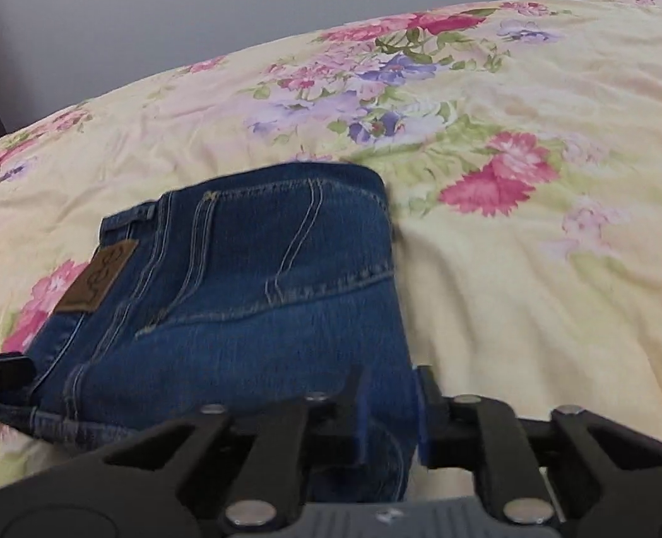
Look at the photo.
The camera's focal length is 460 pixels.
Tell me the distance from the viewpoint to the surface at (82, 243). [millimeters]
Approximately 446 mm.
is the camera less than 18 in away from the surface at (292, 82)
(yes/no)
No.
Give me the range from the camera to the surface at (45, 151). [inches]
I'd say 27.4 in.
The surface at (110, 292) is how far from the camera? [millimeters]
Maybe 311 mm.
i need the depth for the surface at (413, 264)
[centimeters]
29.3 cm or so.
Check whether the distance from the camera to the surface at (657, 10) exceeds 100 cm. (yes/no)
No.
